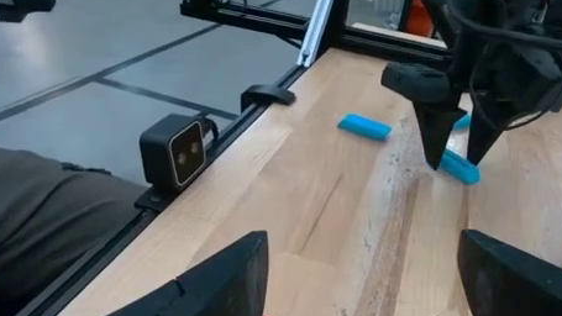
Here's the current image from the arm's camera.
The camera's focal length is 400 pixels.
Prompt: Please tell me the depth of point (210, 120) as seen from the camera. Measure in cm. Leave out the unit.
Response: 38.5

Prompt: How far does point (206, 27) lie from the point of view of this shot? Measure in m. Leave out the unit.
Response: 3.218

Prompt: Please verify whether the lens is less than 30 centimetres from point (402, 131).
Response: no

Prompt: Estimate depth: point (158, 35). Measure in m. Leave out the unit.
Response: 2.995

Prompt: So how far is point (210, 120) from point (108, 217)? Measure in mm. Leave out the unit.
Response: 301

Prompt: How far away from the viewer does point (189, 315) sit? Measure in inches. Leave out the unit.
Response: 2.5

